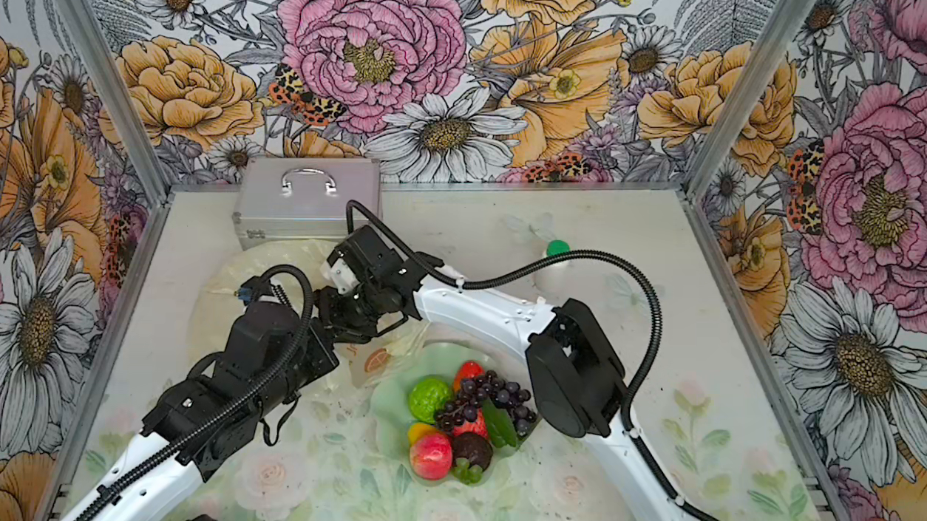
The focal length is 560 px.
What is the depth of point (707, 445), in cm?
88.0
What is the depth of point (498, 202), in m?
1.223
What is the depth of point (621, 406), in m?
0.624
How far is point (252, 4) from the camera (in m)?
0.968
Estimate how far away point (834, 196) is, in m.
0.886
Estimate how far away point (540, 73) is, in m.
1.078
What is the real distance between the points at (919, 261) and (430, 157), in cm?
82.4
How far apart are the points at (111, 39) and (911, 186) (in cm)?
127.4
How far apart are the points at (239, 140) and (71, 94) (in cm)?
32.0
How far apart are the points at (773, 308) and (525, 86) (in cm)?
61.5
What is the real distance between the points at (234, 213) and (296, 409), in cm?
45.9
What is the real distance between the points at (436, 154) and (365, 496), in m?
0.703
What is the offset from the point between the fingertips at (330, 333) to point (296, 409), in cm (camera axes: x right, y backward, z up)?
-2.3, 12.0, -6.9
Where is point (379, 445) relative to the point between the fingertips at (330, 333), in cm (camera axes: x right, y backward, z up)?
6.6, -5.5, -17.5
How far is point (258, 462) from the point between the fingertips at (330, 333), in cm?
25.4
